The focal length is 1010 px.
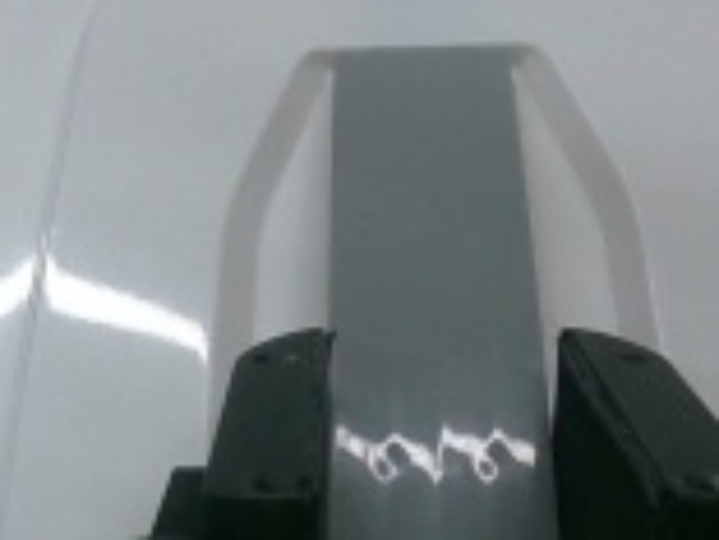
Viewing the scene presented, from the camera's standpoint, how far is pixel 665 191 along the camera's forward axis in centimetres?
15.4

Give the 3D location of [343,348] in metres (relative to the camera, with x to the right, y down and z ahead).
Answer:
(-0.002, 0.008, 0.103)

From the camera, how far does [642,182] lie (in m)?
0.155

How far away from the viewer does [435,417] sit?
9.8 centimetres

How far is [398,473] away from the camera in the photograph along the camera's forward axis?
0.095 m

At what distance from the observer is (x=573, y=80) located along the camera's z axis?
0.166 m

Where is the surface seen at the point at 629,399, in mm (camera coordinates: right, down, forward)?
(23, 11, 87)

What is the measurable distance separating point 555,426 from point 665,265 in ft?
0.185

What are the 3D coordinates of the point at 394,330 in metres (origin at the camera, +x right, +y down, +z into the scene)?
(0.004, 0.006, 0.105)

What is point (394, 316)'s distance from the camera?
0.106 meters

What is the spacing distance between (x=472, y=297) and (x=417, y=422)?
0.060 feet

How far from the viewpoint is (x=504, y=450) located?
97 mm

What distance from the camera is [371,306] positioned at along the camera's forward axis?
0.352ft

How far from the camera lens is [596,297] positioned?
14.0cm
